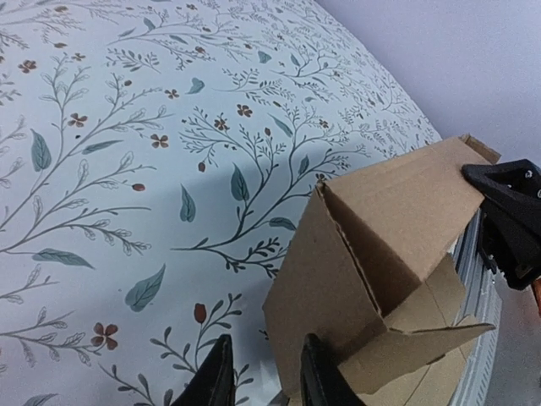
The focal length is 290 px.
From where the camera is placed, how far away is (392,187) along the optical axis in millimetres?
110

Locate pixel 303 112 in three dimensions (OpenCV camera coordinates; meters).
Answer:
(0.040, -0.096, 0.309)

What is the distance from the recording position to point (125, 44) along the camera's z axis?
0.22 m

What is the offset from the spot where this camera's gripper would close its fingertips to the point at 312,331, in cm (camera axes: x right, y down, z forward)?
(1.7, 0.0, 1.3)

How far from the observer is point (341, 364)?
0.09m

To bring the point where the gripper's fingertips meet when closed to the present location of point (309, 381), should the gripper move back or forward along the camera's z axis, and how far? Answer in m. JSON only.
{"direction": "back", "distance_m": 0.018}

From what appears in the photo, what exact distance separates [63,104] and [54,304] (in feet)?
0.45

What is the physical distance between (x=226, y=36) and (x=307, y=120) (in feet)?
0.49

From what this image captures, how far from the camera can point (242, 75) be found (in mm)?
284

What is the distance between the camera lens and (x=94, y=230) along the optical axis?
0.462 ft

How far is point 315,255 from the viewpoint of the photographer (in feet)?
0.34

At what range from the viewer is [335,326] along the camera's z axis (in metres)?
0.09

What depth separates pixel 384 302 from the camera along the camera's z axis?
8.5 cm

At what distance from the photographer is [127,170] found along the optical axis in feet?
0.56

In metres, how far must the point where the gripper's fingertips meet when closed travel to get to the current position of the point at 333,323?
0.02

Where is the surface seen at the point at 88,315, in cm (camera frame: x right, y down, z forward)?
(-9.0, 5.9, 11.8)

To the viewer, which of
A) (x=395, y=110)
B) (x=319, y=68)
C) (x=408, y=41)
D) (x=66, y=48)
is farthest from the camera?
(x=408, y=41)

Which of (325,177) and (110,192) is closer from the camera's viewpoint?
(110,192)

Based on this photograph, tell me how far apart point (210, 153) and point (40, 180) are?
12.2 centimetres

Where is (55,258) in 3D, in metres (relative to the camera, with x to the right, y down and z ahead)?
(-0.112, 0.031, 0.121)

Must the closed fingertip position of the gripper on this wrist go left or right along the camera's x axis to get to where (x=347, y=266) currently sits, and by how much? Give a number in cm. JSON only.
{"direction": "right", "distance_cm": 2.5}

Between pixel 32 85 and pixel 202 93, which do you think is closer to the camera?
pixel 32 85

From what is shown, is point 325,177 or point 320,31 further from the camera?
point 320,31

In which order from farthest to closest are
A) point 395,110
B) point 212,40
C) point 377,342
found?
point 395,110 → point 212,40 → point 377,342

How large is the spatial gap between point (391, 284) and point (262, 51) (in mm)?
338

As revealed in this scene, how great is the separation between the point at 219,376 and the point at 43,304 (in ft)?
0.34

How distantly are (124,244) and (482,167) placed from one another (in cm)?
22.3
